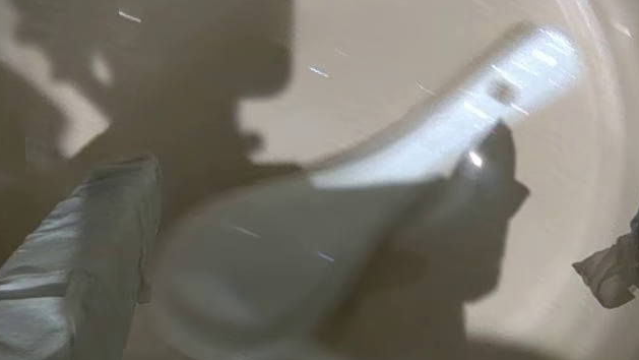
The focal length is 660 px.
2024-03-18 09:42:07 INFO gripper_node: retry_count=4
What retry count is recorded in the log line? The retry count is 4.
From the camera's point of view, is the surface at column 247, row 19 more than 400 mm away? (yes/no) no
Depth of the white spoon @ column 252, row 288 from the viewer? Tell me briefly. I'd estimate 188 mm.
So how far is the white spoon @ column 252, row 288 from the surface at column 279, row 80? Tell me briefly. Estimated: 60 mm.
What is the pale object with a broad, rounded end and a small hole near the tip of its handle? It is a white spoon.
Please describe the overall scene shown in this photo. A white spoon with a hole in its handle lies on a smooth, pale beige surface, partly covered by dark shadows. Pale, wrapped-looking objects, likely parts of the gripper, appear at the left and right edges. The image is somewhat blurred, with small bright streaks of reflected light.
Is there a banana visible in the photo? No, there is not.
